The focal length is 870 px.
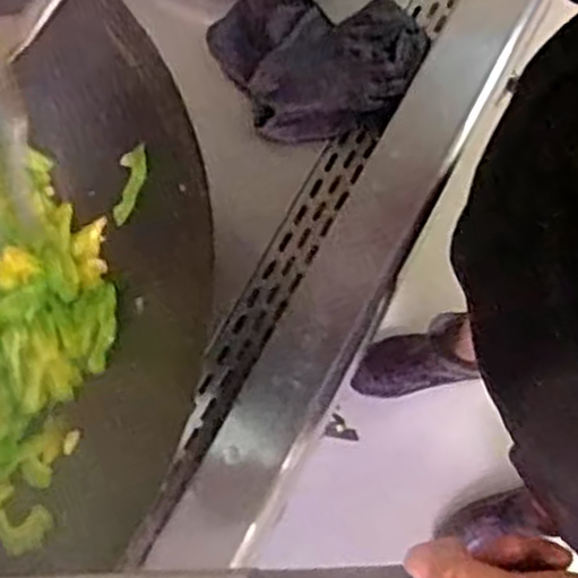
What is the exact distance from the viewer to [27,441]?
0.634 metres

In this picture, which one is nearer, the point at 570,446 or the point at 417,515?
the point at 570,446

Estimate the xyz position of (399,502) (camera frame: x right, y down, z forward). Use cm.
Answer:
(18.6, 35.9, 145.3)

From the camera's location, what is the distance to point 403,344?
1.483m

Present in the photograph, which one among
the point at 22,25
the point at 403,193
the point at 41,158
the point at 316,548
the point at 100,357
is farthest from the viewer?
the point at 316,548

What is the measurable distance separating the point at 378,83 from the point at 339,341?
254 millimetres

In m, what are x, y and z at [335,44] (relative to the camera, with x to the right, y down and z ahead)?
(0.044, -0.231, 0.833)

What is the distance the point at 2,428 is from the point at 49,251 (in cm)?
13.3

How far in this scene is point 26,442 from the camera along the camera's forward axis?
0.634 meters

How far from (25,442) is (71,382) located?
2.08 inches

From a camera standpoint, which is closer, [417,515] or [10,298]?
[10,298]

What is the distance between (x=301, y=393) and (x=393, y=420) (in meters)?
0.754

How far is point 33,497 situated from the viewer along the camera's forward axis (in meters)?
0.616

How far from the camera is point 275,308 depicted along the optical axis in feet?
2.630

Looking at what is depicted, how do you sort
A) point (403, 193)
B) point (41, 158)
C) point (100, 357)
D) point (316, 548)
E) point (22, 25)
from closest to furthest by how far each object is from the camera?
point (22, 25) → point (100, 357) → point (41, 158) → point (403, 193) → point (316, 548)

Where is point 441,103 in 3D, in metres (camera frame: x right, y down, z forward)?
(0.140, -0.170, 0.802)

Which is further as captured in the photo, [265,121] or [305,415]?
[265,121]

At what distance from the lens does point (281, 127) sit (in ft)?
2.744

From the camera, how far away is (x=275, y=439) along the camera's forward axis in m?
0.724

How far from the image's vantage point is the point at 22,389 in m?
0.659

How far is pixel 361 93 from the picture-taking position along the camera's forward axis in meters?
0.825

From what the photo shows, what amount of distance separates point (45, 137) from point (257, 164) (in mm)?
380

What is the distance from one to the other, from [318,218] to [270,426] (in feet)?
0.693
